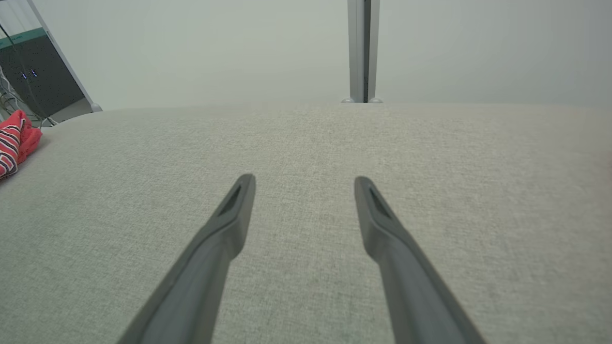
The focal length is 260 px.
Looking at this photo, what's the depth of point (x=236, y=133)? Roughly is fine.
32 centimetres or so.
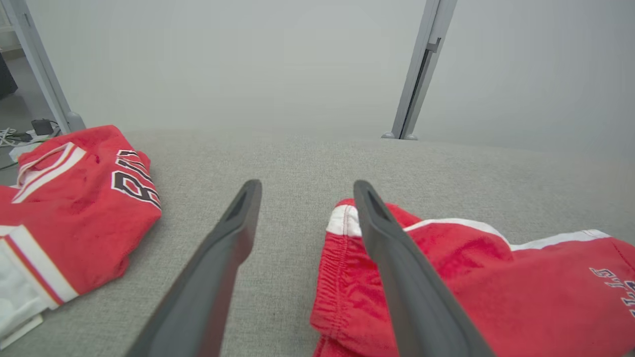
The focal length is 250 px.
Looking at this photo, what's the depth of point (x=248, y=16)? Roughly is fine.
56 centimetres or so.
